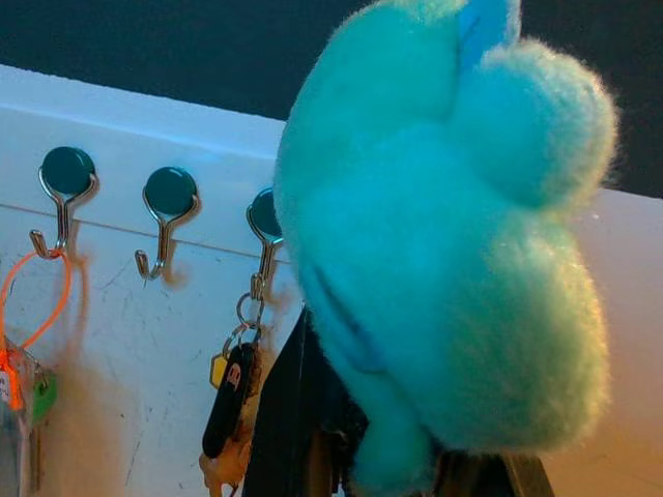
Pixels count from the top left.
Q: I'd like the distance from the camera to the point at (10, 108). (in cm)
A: 17.0
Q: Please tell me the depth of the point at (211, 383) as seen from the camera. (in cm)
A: 16.9
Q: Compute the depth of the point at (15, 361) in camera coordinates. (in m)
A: 0.156
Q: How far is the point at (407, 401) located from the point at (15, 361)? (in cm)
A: 16.2
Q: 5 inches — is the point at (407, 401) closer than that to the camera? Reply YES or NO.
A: YES
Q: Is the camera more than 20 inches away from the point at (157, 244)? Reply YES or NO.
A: NO
